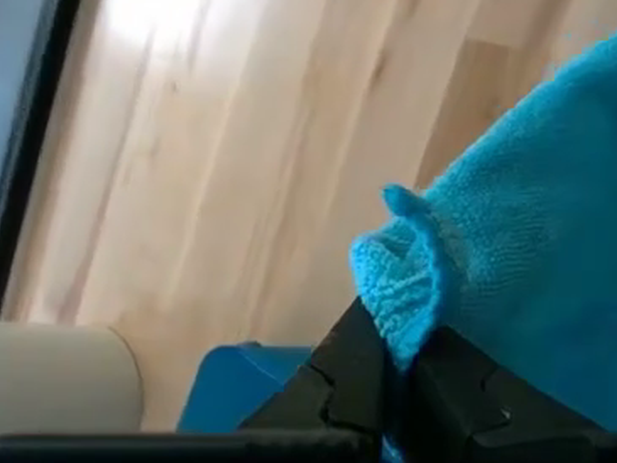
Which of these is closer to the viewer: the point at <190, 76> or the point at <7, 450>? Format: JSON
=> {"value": "point at <7, 450>"}
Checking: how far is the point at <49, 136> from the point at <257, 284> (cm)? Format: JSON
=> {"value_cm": 24.2}
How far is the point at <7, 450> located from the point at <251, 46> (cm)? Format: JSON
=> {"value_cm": 32.8}
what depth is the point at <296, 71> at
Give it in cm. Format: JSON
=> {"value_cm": 31.7}
